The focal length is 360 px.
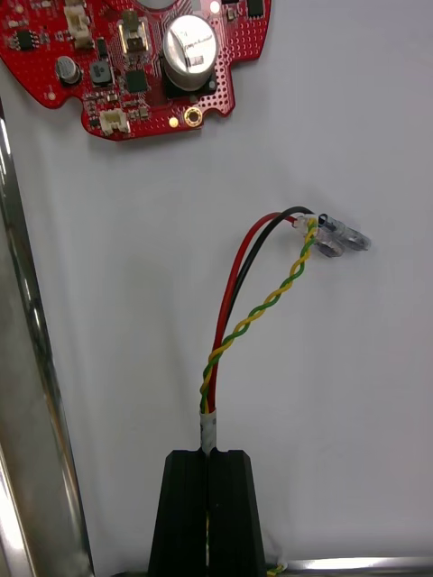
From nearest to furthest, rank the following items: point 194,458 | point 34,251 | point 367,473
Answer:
point 194,458 → point 34,251 → point 367,473

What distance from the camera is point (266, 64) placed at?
120 millimetres

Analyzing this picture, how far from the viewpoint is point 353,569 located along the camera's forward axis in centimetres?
17.3

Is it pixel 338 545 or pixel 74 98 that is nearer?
pixel 74 98

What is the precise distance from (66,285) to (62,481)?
92 mm

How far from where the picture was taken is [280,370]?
0.149m

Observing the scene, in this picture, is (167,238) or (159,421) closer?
(167,238)

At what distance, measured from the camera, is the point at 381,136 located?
4.91 inches

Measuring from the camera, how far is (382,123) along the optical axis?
0.124 meters

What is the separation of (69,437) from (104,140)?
0.422 ft

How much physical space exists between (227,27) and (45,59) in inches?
2.32

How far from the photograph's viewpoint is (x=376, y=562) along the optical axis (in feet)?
0.567

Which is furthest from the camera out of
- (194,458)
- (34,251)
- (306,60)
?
(34,251)

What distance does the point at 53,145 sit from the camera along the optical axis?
0.129m

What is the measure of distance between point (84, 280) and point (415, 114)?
5.35 inches

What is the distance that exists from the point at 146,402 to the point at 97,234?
74 millimetres

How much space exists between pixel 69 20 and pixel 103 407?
14.3 cm

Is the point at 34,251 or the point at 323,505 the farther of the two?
the point at 323,505

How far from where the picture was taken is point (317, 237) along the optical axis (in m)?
0.128

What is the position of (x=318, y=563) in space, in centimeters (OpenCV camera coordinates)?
(5.5, 13.7, 17.4)

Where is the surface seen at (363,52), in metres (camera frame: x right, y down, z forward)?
(0.052, -0.079, 0.118)

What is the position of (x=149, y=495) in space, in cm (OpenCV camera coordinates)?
(-2.8, 9.9, 16.8)

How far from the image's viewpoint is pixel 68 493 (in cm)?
16.4
